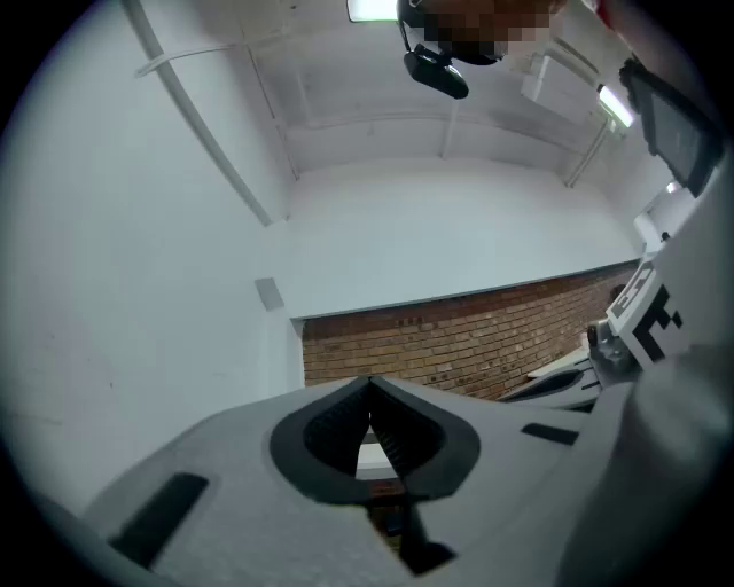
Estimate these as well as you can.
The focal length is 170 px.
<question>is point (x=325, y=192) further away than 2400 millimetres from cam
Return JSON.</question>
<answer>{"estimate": false}</answer>
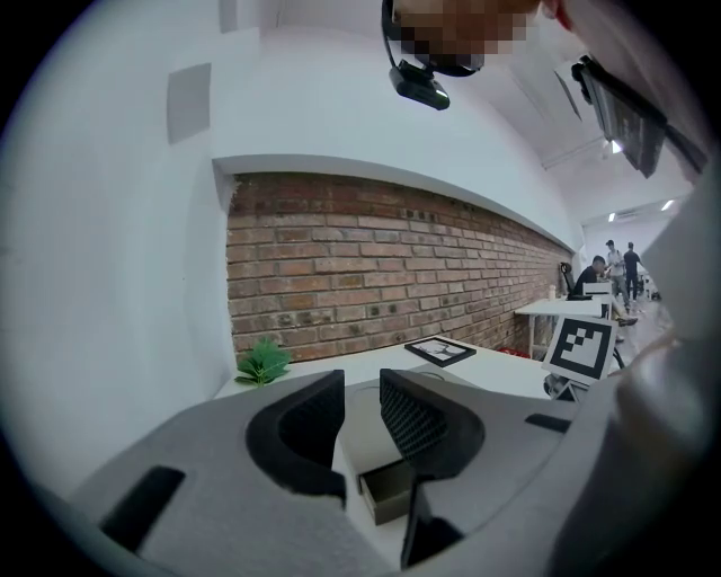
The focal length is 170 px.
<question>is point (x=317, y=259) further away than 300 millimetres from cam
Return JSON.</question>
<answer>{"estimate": true}</answer>
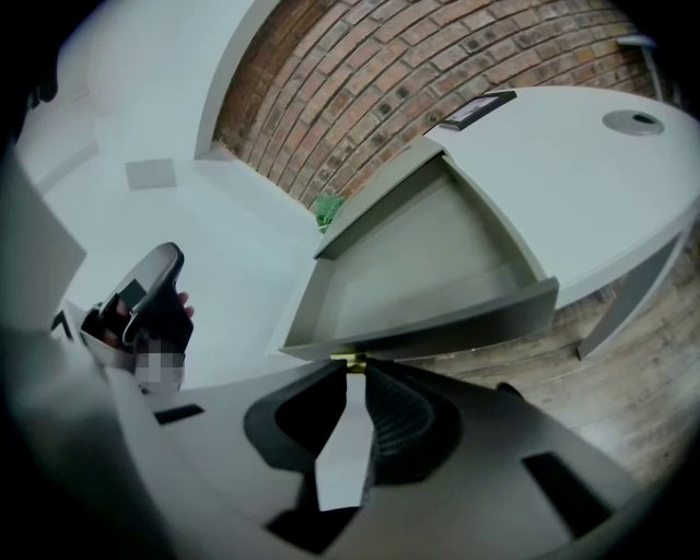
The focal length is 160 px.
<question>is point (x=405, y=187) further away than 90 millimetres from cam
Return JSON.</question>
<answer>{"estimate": true}</answer>
